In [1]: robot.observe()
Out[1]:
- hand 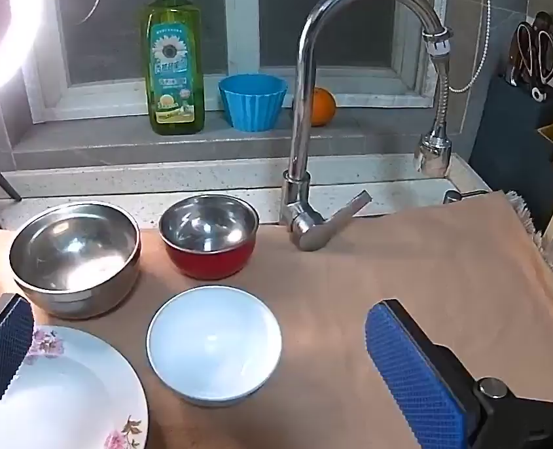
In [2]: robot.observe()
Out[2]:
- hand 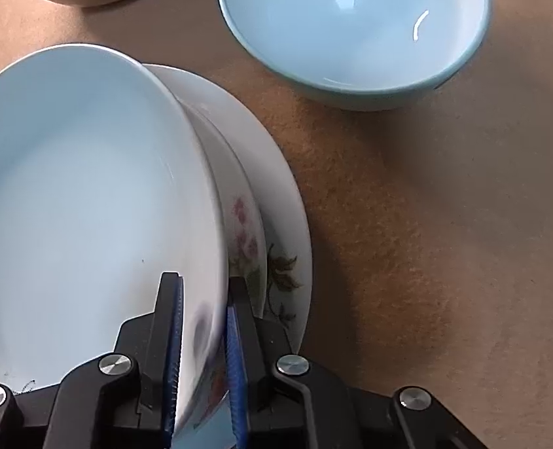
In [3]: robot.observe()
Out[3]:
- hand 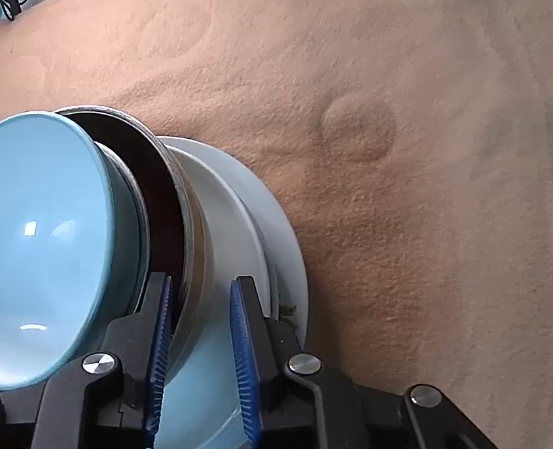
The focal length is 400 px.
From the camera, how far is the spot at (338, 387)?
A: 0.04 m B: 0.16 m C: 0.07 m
C
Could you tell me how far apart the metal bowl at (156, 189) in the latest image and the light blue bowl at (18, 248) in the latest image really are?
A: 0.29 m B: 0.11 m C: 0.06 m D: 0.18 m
C
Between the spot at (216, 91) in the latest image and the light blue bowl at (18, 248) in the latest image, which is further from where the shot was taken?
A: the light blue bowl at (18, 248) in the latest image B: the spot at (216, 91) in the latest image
B
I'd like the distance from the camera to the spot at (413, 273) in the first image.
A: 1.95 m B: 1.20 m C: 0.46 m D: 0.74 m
C
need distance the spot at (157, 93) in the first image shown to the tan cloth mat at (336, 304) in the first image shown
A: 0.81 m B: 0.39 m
B
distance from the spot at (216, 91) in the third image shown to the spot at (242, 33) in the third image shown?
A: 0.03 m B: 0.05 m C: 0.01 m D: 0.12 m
B
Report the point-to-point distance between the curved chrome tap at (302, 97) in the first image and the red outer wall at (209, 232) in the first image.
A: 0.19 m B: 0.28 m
A
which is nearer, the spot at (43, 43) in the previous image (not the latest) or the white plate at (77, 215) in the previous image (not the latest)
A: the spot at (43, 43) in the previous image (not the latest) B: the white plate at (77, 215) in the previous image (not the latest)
B
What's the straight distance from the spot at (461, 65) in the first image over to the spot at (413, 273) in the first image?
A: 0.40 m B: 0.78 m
A
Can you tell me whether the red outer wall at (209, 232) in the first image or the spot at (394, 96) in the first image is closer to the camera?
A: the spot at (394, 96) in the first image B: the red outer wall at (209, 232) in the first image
B
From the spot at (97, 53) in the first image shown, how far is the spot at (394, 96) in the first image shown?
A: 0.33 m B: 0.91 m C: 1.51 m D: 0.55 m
D
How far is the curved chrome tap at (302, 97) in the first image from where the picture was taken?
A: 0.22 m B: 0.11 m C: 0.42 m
C
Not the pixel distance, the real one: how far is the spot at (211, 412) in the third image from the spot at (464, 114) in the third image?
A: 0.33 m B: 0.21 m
B
